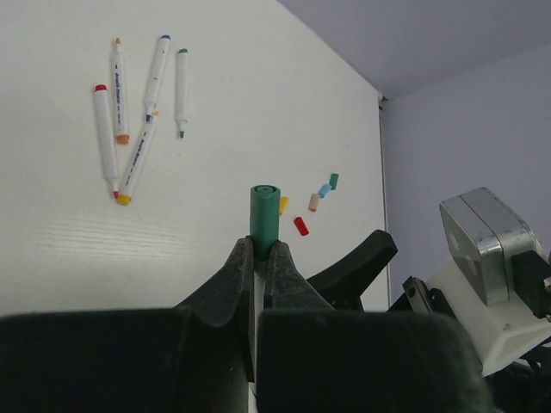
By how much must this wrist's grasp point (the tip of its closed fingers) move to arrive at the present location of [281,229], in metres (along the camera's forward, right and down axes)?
(0.351, 0.012, 0.010)

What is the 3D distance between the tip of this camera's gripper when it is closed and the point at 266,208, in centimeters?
2.3

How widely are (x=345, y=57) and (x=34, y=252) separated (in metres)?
0.671

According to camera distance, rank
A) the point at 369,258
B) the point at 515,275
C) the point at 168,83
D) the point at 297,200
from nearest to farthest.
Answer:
the point at 515,275 → the point at 369,258 → the point at 168,83 → the point at 297,200

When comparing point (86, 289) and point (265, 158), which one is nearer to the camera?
point (86, 289)

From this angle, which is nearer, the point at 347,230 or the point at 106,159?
the point at 106,159

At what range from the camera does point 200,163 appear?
40.8 cm

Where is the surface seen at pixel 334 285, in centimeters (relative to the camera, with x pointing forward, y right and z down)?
(22.0, 3.7, 4.8)

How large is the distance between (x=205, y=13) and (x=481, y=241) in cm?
44.9

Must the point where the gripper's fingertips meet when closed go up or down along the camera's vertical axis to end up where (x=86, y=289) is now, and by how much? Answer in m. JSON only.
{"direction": "down", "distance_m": 0.054}

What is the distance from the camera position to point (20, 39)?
0.285 metres

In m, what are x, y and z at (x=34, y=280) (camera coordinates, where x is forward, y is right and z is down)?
(0.271, -0.198, 0.057)

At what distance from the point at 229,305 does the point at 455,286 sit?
147mm

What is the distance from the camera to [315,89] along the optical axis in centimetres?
62.0

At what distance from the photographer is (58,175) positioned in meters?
0.293

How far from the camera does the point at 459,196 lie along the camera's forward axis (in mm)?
165

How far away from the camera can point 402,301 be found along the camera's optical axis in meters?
0.211

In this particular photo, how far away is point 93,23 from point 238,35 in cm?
20.9

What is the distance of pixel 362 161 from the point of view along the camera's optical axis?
71.6cm

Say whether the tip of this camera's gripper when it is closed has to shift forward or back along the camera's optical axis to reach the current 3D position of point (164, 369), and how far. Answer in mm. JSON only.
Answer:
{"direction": "back", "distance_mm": 113}

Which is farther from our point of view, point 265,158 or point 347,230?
point 347,230

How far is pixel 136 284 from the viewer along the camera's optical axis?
332 millimetres

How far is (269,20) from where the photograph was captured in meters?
0.546

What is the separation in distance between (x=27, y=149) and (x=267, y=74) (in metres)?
0.351

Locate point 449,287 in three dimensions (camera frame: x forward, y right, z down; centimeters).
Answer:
(18.2, 9.4, 4.2)

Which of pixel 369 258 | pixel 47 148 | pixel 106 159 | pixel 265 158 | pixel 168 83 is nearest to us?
pixel 369 258

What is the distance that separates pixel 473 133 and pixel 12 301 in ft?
2.692
